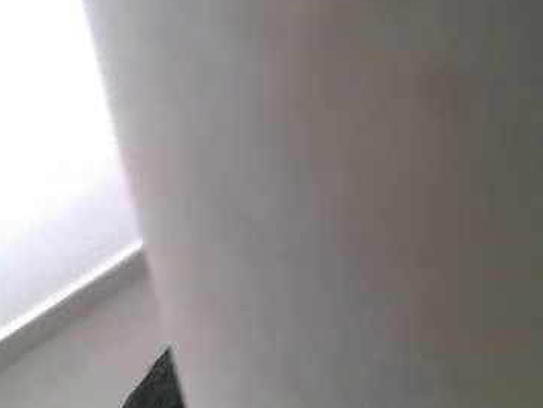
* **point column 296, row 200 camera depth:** 51 mm
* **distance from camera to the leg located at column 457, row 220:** 48 mm
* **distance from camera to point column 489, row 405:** 53 mm
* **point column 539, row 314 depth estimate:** 48 mm
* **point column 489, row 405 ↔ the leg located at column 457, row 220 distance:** 18 mm
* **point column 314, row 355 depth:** 57 mm
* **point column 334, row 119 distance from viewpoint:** 48 mm
